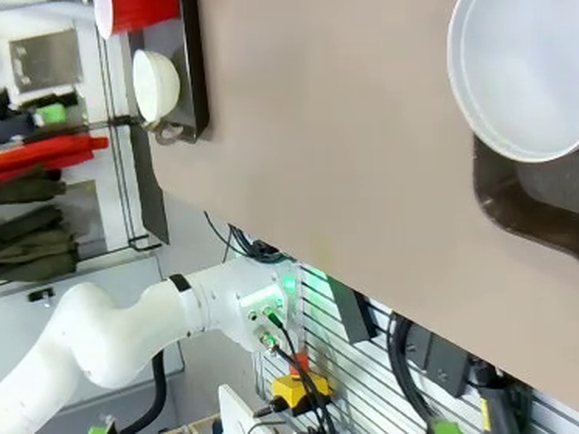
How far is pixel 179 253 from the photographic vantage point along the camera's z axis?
394.0cm

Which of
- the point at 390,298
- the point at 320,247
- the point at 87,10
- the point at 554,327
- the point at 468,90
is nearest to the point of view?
the point at 468,90

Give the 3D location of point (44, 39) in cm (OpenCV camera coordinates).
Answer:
(-155.9, -118.9, 330.0)

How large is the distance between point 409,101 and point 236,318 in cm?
63.4

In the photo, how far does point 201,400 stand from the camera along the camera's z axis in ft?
13.416

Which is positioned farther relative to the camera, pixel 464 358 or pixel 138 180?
pixel 138 180

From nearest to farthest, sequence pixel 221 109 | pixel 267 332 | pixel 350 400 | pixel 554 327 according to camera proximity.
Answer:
pixel 554 327
pixel 221 109
pixel 350 400
pixel 267 332

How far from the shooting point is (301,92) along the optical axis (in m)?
0.588

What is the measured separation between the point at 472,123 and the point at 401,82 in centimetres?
13.9

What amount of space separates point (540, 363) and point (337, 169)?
10.88 inches

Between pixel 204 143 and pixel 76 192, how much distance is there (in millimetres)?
3308

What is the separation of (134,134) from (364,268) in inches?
142.96

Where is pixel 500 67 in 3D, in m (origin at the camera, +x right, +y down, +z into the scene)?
(0.135, -0.098, 0.336)

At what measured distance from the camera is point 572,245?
12.64 inches

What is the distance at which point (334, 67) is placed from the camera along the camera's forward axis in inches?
20.85

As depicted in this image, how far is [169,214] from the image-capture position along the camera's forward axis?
3.920 m

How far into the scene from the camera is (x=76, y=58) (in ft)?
11.357

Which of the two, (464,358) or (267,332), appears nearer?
(464,358)

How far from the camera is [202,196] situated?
89.7cm

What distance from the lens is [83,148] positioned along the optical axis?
3661mm

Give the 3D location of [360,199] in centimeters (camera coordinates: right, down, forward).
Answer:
(6.9, -1.8, 54.1)

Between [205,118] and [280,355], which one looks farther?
[280,355]

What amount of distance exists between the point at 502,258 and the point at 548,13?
183mm
